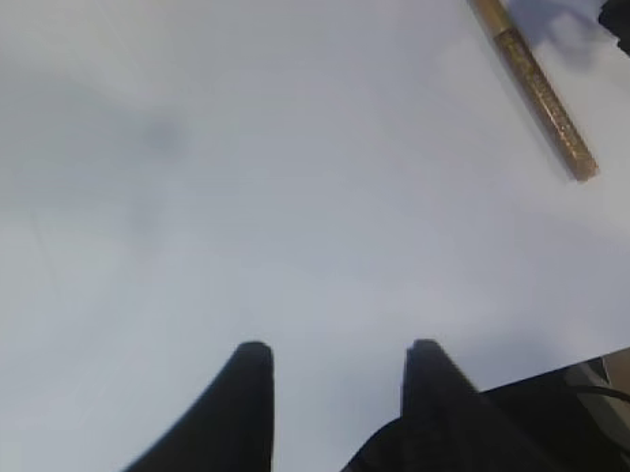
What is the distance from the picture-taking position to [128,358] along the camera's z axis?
0.37 meters

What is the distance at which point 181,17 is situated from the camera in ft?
1.20

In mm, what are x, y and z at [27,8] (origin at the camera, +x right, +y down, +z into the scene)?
(-153, -121, 359)

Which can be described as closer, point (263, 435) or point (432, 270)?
point (263, 435)

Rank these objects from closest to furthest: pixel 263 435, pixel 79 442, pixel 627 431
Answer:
pixel 263 435
pixel 79 442
pixel 627 431

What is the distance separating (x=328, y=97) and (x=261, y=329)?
0.14 m

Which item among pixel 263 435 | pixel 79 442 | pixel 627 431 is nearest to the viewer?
pixel 263 435

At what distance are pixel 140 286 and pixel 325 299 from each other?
10.2cm

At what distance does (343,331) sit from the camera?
38.0 cm

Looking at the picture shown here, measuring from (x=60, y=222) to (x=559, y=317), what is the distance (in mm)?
286

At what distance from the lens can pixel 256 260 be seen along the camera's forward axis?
1.226 feet

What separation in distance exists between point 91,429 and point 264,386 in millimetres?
300

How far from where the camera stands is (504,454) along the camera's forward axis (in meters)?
0.08

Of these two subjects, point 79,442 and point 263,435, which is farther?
point 79,442

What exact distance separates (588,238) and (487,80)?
0.360 ft

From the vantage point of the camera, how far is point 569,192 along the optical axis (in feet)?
1.27

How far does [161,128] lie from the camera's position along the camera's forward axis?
0.37 meters

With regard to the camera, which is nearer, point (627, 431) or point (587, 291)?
point (587, 291)

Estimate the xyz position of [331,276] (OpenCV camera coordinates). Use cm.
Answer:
(0.9, 2.3, 37.8)

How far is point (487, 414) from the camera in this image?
0.09 m

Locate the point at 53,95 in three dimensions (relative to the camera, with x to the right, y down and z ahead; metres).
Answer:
(-0.140, -0.075, 0.361)

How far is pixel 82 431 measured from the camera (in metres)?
0.37

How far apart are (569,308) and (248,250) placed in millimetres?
190
